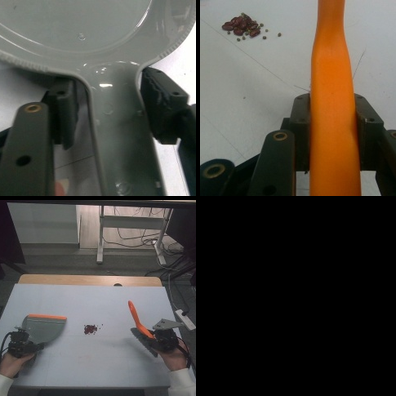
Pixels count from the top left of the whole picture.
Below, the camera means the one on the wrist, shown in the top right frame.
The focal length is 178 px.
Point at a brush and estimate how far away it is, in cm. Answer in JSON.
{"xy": [331, 82], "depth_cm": 9.5}
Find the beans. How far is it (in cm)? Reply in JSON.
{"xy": [242, 26], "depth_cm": 26.3}
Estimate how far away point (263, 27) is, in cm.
27.4
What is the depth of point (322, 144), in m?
0.079
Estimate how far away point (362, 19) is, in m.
0.297
